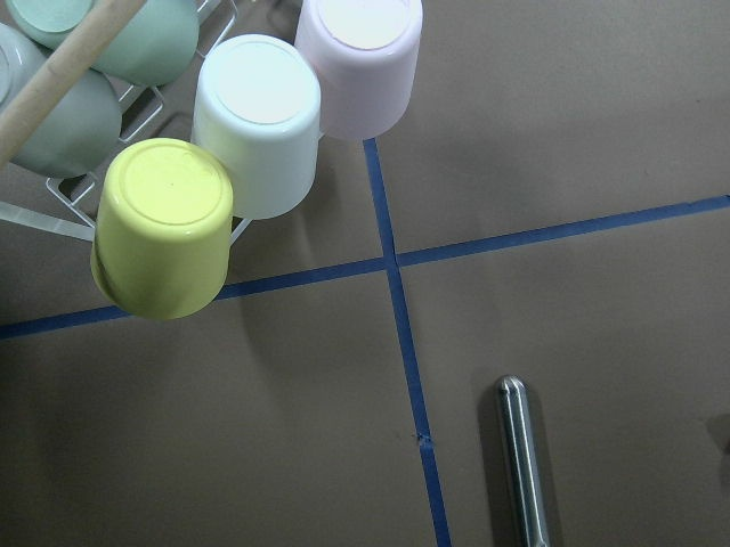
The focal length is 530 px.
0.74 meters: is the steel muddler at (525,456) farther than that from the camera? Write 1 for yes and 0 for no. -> 0
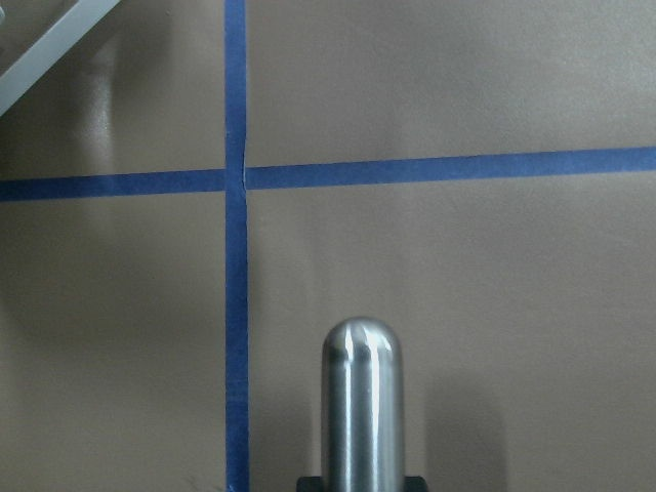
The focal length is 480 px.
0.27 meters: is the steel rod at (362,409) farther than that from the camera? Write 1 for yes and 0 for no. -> 0
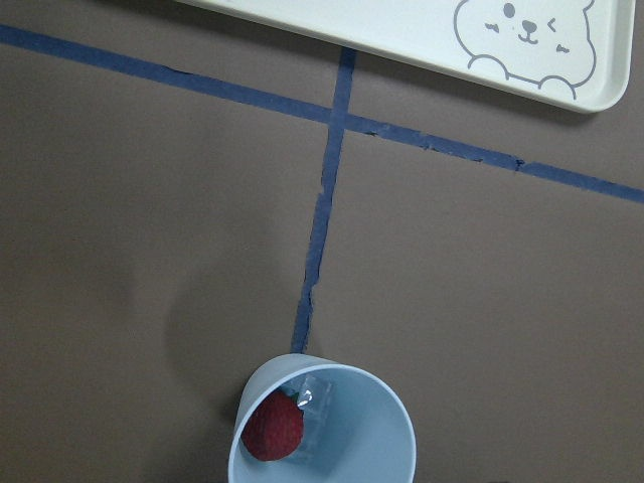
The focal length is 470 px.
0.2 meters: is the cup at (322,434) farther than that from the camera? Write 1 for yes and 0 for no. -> 1
